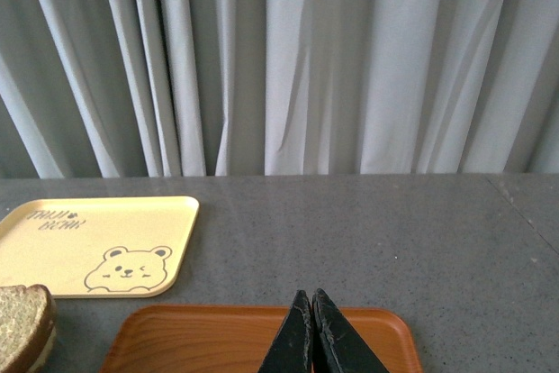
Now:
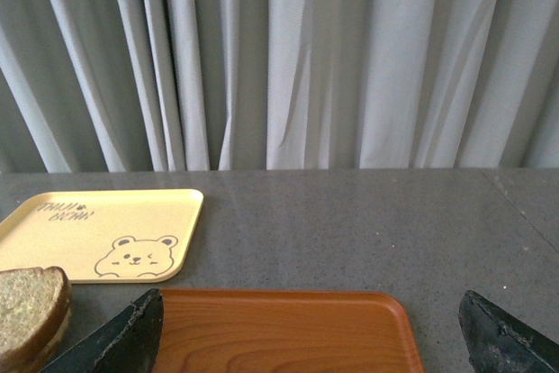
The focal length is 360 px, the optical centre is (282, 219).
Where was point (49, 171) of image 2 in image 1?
[41, 177]
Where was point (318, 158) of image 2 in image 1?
[318, 163]
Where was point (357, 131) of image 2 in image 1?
[358, 135]
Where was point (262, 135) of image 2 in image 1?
[260, 140]
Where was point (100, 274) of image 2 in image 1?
[90, 288]
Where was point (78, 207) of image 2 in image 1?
[69, 215]
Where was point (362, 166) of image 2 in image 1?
[363, 171]
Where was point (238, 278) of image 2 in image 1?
[234, 293]
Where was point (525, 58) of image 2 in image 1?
[532, 60]
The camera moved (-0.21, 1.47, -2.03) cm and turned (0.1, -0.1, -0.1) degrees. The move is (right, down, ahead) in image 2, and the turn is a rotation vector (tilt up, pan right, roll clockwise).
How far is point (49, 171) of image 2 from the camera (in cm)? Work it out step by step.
Match in image 1: (41, 177)
Lens distortion: small
Without the rotation = (41, 177) rotated by (-0.1, 0.1, 0.1) degrees = (42, 177)
Shift in x = 42 − 49 = -7 px, too small to triangulate
Depth by eye ≈ 73.5 cm
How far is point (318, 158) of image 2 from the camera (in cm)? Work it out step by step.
Match in image 1: (318, 163)
Lens distortion: small
Without the rotation = (318, 163) rotated by (-0.1, 0.1, 0.1) degrees = (319, 164)
Shift in y = 164 − 158 = 6 px, too small to triangulate
Depth by eye ≈ 70.6 cm
